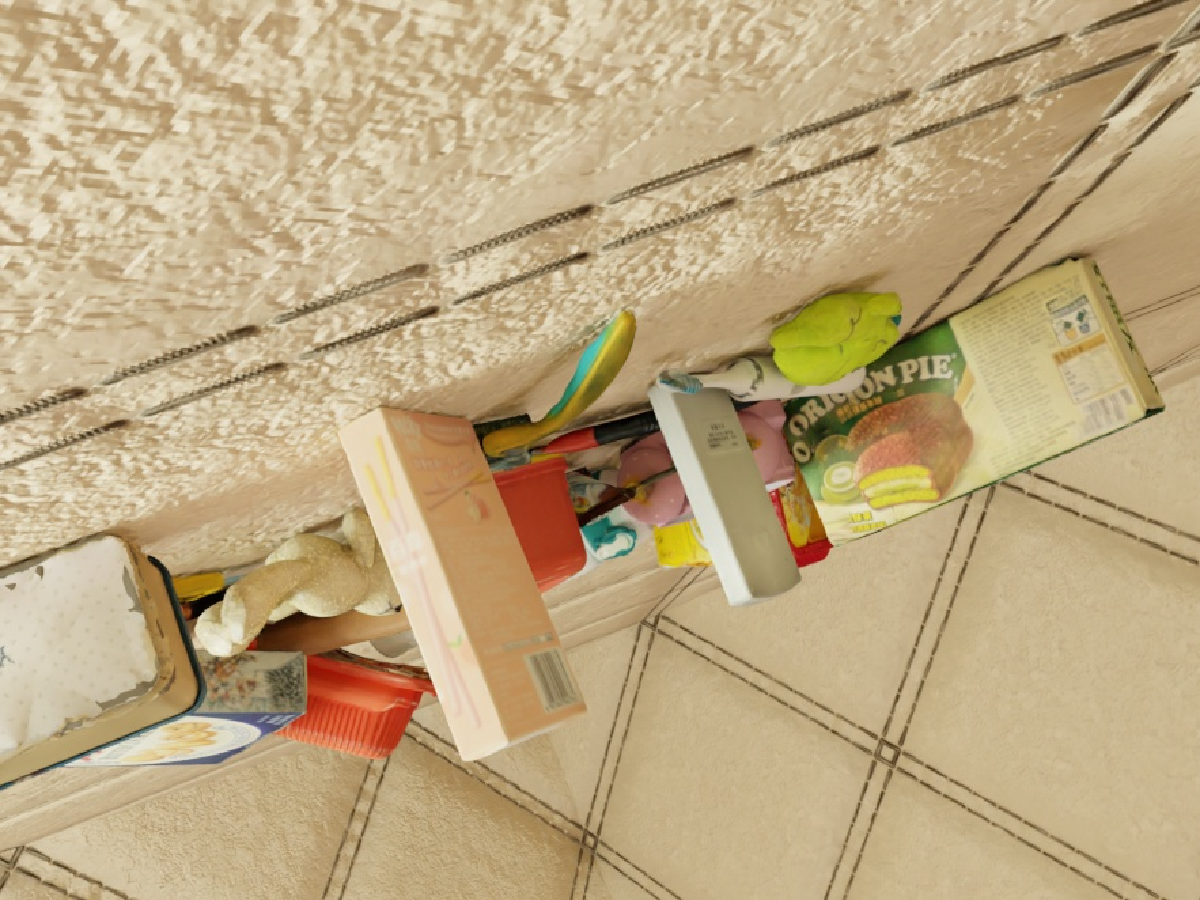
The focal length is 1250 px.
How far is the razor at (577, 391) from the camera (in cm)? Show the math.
Edges: (483, 452), (635, 334)
Actual size across the view ≈ 9.1 cm
Size in the image = √((635 - 483)² + (452 - 334)²) = 192 px
Distance from the camera = focal length · actual size / size in the image = 1250 · 9.1 / 192 = 59.2 cm
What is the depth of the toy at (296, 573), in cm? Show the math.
Edges: (192, 633), (386, 561)
Actual size across the view ≈ 11.9 cm
Size in the image = √((386 - 192)² + (633 - 561)²) = 207 px
Distance from the camera = focal length · actual size / size in the image = 1250 · 11.9 / 207 = 71.9 cm
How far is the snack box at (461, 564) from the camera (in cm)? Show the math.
Edges: (392, 408), (523, 739)
Actual size across the view ≈ 16.3 cm
Size in the image = √((523 - 392)² + (739 - 408)²) = 356 px
Distance from the camera = focal length · actual size / size in the image = 1250 · 16.3 / 356 = 57.2 cm
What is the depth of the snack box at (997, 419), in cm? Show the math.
Edges: (797, 472), (1128, 327)
Actual size across the view ≈ 25.1 cm
Size in the image = √((1128 - 797)² + (472 - 327)²) = 361 px
Distance from the camera = focal length · actual size / size in the image = 1250 · 25.1 / 361 = 86.9 cm
